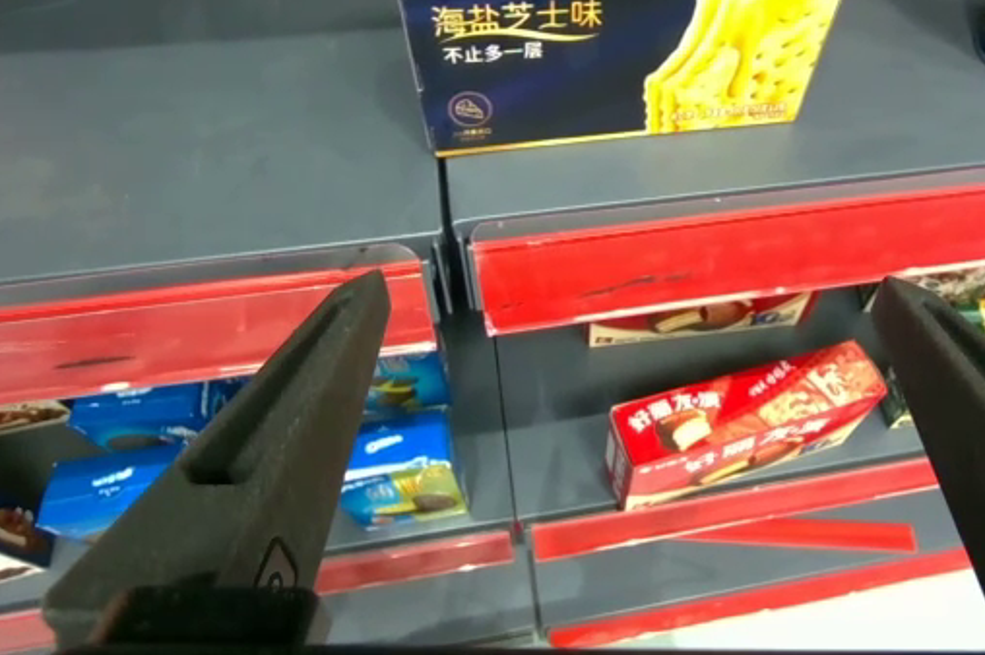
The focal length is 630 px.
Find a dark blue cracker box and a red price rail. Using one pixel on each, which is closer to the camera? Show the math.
Dark blue cracker box: pixel (14, 545), depth ≈ 47.7 cm
Red price rail: pixel (939, 167), depth ≈ 24.2 cm
Compare the depths: 24.2 < 47.7
Closer to the camera: red price rail
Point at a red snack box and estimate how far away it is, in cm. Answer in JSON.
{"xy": [699, 433], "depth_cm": 47.7}
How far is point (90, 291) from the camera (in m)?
0.204
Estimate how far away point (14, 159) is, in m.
0.227
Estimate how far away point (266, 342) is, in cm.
22.4
